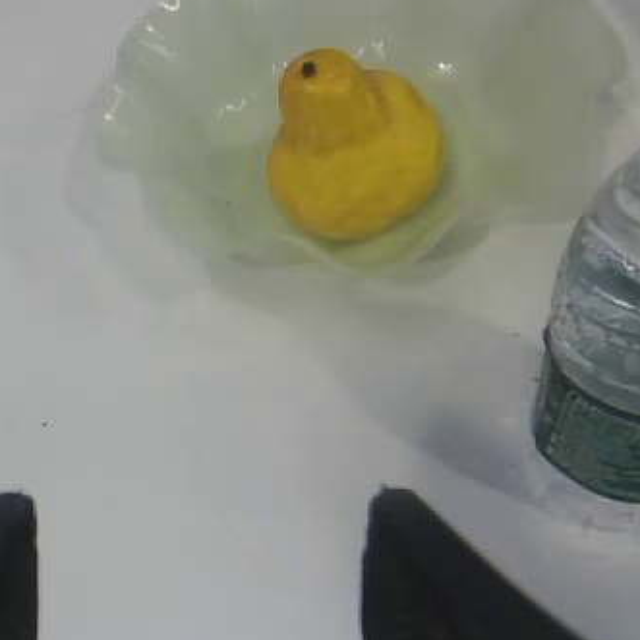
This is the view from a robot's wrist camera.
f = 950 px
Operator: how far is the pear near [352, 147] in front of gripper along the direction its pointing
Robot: Approximately 10.8 in
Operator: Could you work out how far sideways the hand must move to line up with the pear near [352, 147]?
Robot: Right 2.5 in
